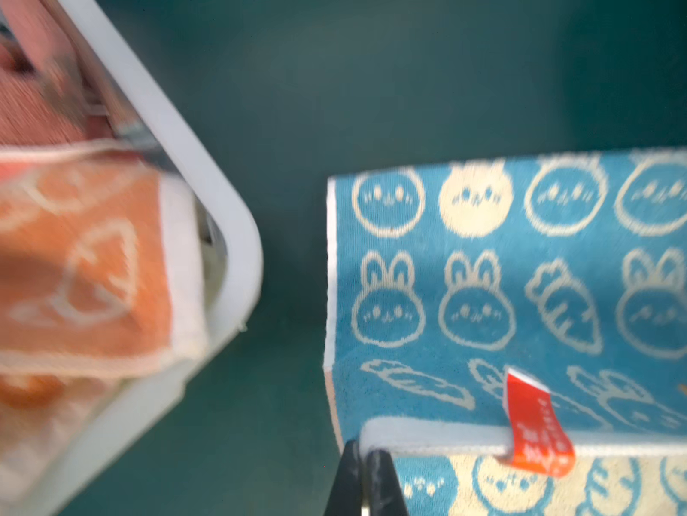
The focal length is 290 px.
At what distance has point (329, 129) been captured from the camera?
0.234 m

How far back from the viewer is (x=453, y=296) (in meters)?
0.188

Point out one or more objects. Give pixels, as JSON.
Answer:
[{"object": "red tag", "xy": [534, 425]}]

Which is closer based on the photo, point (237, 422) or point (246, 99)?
point (237, 422)

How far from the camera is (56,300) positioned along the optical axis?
0.124m

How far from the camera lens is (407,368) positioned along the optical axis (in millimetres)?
160

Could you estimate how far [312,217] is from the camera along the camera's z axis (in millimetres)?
224

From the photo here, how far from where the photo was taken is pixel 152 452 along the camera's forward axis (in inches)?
8.38

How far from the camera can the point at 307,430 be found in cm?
19.9

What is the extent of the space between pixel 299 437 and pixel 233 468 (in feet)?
0.169

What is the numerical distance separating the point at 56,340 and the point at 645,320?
303 mm

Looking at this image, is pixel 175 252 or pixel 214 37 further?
pixel 214 37

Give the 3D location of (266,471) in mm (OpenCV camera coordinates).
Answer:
(-53, 140, 199)

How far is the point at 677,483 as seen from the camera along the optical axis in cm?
13.4

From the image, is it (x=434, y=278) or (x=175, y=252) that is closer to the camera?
(x=175, y=252)

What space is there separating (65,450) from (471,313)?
0.208 metres

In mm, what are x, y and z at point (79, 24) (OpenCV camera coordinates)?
(-128, -106, 157)

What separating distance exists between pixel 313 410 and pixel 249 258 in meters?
0.132
